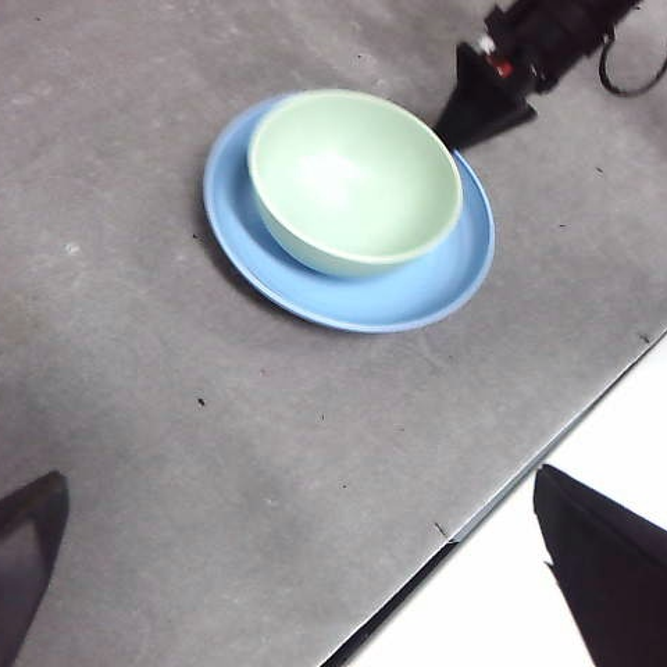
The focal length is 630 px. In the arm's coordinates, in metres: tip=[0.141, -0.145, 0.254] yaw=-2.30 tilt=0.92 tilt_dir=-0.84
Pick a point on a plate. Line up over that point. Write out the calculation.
Plate: pixel (412, 292)
Going straight down, the gripper lands at: (243, 635)
Offset right in the image ≈ 0.105 m
Offset up in the image ≈ 0.211 m
Image right, in the arm's axes = (cos(yaw), sin(yaw)) = (cos(-2.30), sin(-2.30)) = (-0.666, -0.746)
Image up, in the arm's axes = (-sin(yaw), cos(yaw)) = (0.746, -0.666)
Move = offset right · image right + offset up · image up = 0.105 · (-0.666, -0.746) + 0.211 · (0.746, -0.666) = (0.087, -0.219) m
Goal = tip + move = (0.141, -0.145) + (0.087, -0.219) = (0.228, -0.364) m
Distance to move = √(0.087² + (-0.219)²) = 0.236 m
Lined up before the move (within 0.02 m)? 0.236 ≥ 0.02, so no
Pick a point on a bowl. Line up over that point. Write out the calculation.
Bowl: pixel (356, 179)
Going straight down, the gripper lands at: (243, 635)
Offset right in the image ≈ 0.072 m
Offset up in the image ≈ 0.311 m
Image right, in the arm's axes = (cos(yaw), sin(yaw)) = (cos(-2.30), sin(-2.30)) = (-0.666, -0.746)
Image up, in the arm's axes = (-sin(yaw), cos(yaw)) = (0.746, -0.666)
Move = offset right · image right + offset up · image up = 0.072 · (-0.666, -0.746) + 0.311 · (0.746, -0.666) = (0.184, -0.261) m
Goal = tip + move = (0.141, -0.145) + (0.184, -0.261) = (0.325, -0.406) m
Distance to move = √(0.184² + (-0.261)²) = 0.319 m
Lined up before the move (within 0.02 m)? 0.319 ≥ 0.02, so no
